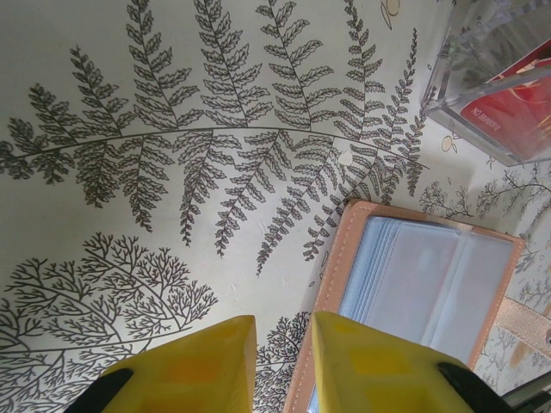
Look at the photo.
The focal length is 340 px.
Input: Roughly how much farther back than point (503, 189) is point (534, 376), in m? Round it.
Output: 0.18 m.
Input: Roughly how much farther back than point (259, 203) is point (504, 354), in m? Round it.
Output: 0.20 m.
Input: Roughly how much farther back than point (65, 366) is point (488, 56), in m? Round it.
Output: 0.05 m.
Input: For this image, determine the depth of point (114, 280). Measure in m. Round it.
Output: 0.09 m.
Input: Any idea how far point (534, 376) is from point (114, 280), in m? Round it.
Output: 0.50 m.
